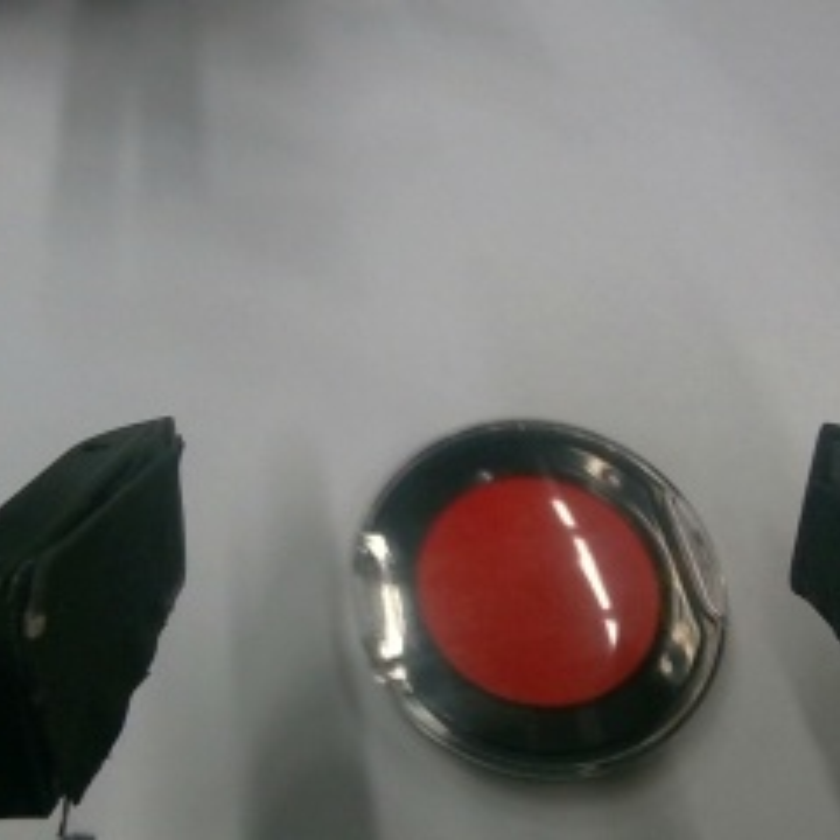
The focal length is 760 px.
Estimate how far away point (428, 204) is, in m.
0.190
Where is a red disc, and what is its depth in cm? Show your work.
Position in the image: (540, 582)
Edge pixels: (418, 591), (659, 591)
Size in the image = 659 − 418 = 241 px
Actual size ≈ 3.9 cm
Depth = focal length × actual size / size in the image = 760 × 3.9 / 241 = 12.3 cm
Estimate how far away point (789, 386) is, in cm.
15.8
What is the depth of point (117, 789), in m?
0.114
